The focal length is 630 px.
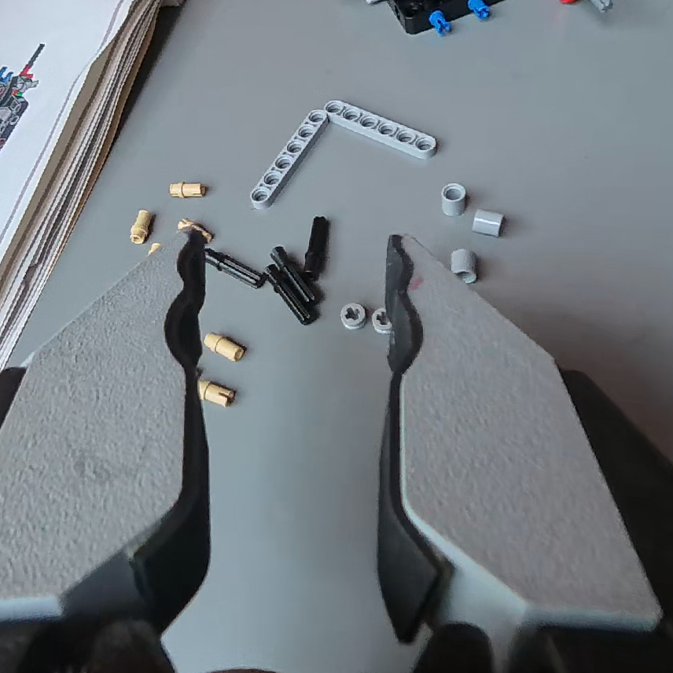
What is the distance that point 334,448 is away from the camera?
0.177 metres

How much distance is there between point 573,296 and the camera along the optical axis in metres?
0.187

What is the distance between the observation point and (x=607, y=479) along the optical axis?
0.080 metres

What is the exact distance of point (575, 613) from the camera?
0.217 feet

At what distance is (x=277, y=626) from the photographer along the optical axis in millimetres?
159

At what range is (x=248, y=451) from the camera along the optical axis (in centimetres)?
18.0

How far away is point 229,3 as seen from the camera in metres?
0.281

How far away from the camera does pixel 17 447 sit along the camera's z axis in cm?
7.9
